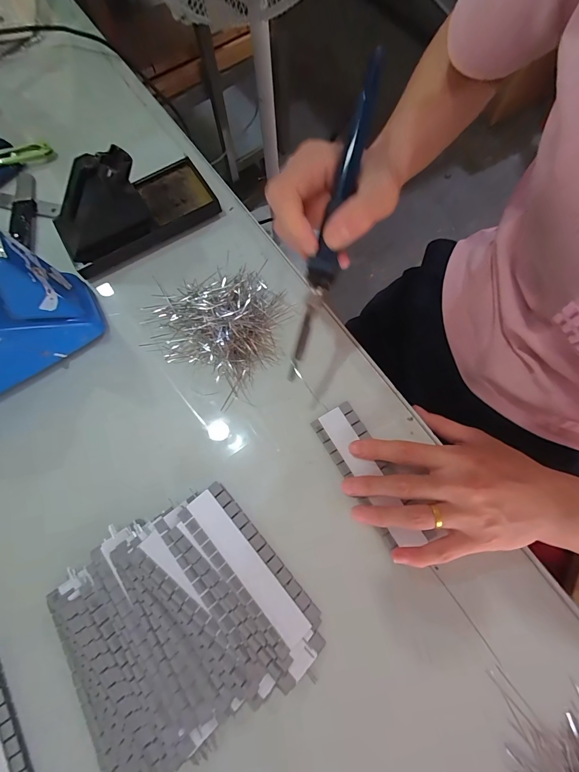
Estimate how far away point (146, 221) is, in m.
0.299
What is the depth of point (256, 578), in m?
0.252
